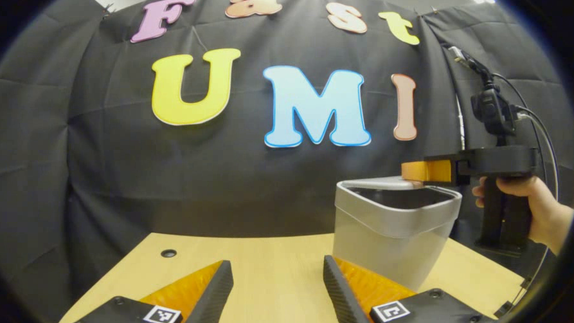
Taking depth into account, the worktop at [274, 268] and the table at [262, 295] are 12.7 cm apart.
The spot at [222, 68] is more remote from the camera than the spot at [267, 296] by 26.6 cm.
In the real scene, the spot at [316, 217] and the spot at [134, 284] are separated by 68.6 cm, point to point.
